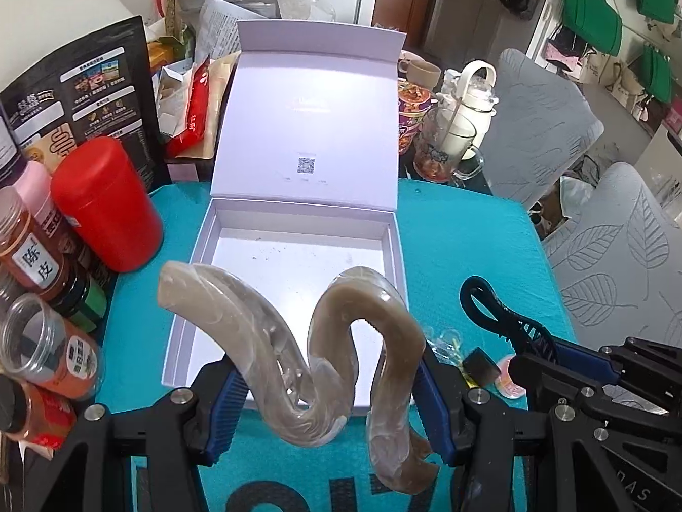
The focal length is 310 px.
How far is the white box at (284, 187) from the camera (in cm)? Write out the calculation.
Actual size ≈ 22.3 cm
Edges: (211, 189), (397, 186)
Apparent size = √((397 − 211)² + (189 − 186)²) = 186 px
Distance from the camera = focal length × actual size ÷ apparent size = 310 × 22.3 ÷ 186 = 37.2 cm
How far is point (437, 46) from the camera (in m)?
2.825
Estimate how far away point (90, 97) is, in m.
0.257
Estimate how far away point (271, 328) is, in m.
0.098
